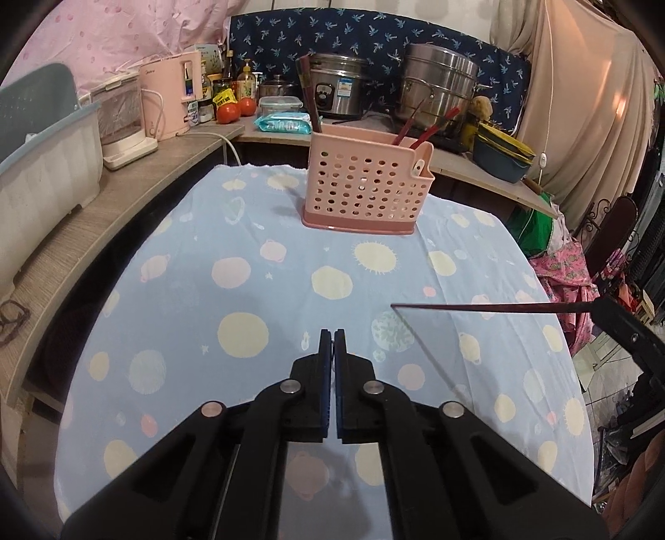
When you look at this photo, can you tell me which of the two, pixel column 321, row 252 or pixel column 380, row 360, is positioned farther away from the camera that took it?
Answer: pixel column 321, row 252
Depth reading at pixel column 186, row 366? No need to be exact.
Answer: about 0.21 meters
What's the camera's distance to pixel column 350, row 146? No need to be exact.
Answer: about 0.29 meters
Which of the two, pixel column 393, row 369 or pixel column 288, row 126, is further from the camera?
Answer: pixel column 288, row 126
